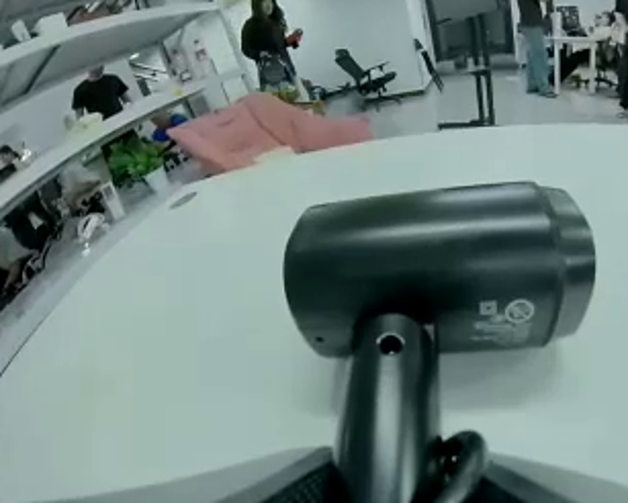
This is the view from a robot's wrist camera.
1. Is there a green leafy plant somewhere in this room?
Yes, there is.
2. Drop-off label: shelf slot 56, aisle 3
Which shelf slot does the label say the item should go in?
Slot 56
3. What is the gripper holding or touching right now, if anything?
It's not clear; the hair dryer's handle is between the jaws.
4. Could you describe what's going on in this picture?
A dark hair dryer lies on a white table in a bright, office-like room. Behind it are a pink cloth-like item, a potted plant, white shelves and an empty black office chair. Several people are standing or sitting in the background.
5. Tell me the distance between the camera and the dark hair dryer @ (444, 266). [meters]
It's roughly 0.102 metres from the lens.
